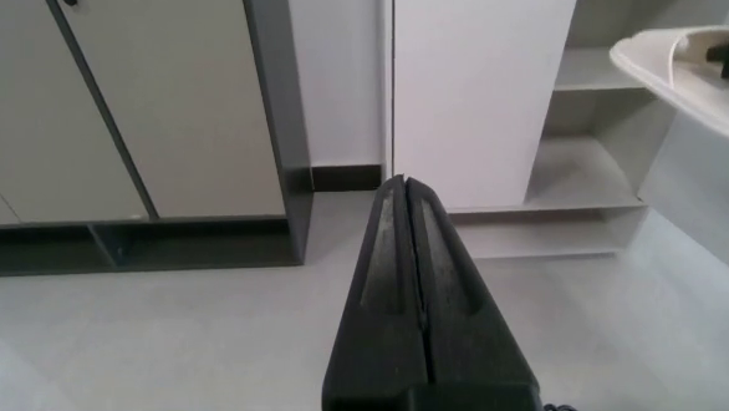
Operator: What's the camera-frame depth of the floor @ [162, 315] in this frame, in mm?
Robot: 756
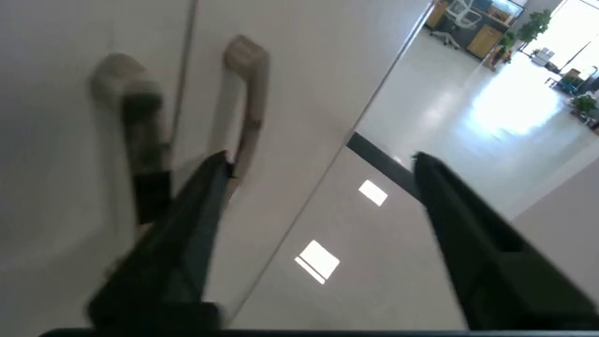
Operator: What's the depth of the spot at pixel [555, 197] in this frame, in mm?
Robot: 972
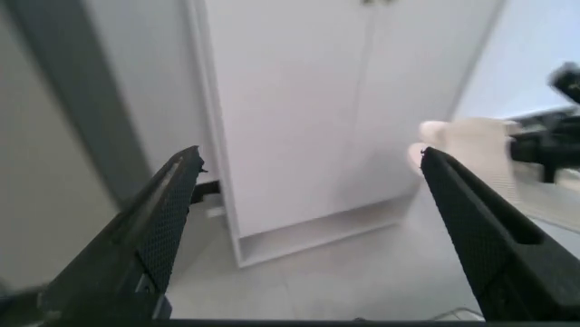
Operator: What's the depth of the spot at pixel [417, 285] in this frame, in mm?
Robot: 732
